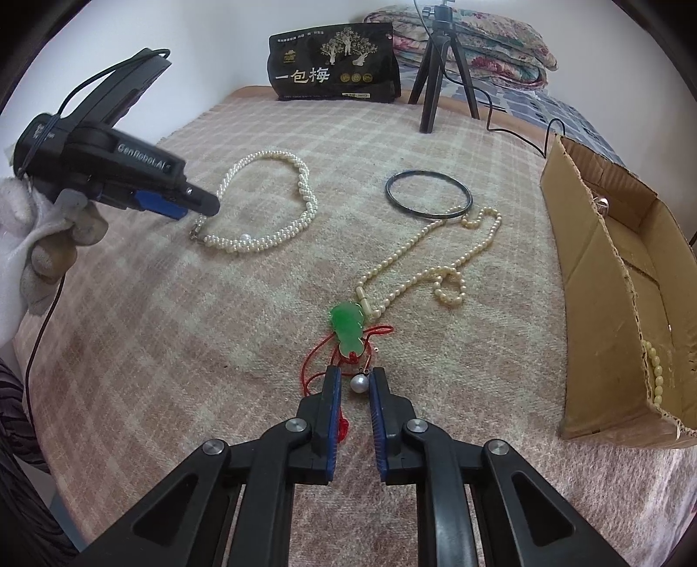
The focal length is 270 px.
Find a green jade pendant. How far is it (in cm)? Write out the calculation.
Location: (346, 325)
Edges: (335, 333), (363, 324)
Size in the image = √((363 − 335)² + (333 − 324)²) = 29 px
Physical size ≈ 1.5 cm
Distance from the camera = focal length × physical size ÷ size in the image = 270 × 1.5 ÷ 29 = 14.0 cm
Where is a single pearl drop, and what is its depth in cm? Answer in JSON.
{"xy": [360, 384], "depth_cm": 11.9}
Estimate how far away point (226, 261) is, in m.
0.168
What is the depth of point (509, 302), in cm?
13.9
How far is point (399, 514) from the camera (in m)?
0.088
